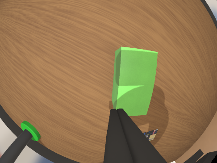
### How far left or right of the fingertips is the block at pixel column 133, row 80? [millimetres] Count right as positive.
21

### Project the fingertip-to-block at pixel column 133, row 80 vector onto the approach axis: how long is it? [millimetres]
13

